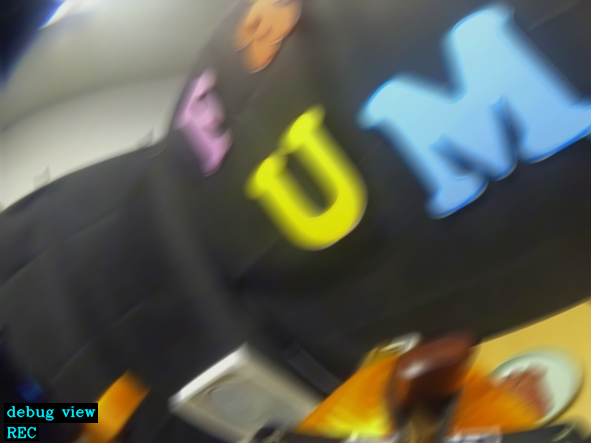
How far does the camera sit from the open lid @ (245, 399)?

44 cm.

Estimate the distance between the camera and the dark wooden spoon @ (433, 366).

8 cm.

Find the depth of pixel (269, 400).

44 cm.

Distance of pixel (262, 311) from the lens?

103 cm.

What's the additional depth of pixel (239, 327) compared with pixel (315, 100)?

38 cm.

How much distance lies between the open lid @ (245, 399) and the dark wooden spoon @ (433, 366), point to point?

48 cm.

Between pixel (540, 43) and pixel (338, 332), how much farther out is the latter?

58 cm.

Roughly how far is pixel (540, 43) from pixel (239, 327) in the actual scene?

116 cm.

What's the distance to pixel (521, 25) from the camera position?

27 cm.

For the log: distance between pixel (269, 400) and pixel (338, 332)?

45 cm.

